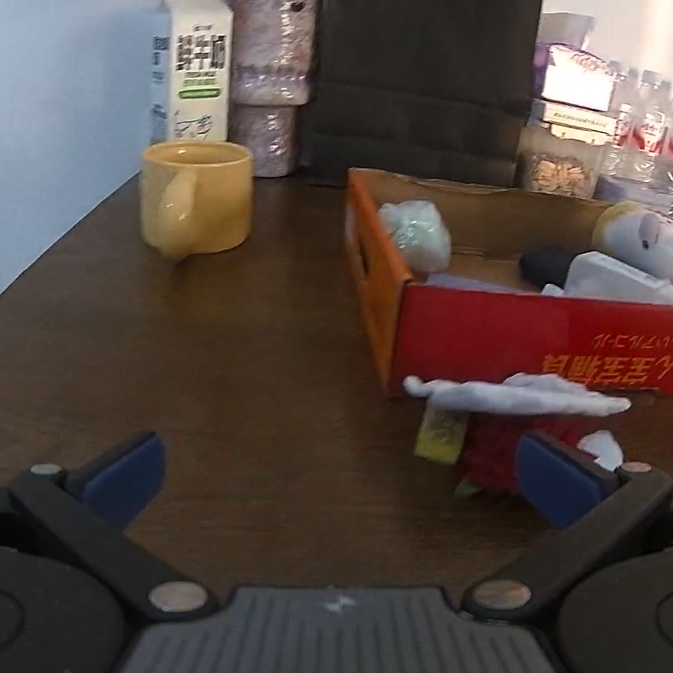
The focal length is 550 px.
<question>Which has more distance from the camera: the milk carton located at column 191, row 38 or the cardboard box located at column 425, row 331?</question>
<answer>The milk carton.</answer>
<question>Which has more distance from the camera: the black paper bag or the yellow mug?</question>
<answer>The black paper bag.</answer>
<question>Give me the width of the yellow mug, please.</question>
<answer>9.3 cm.</answer>
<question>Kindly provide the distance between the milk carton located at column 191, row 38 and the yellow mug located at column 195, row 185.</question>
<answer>23.9 cm.</answer>
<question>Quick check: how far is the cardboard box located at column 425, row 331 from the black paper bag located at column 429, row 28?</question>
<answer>46.2 cm.</answer>
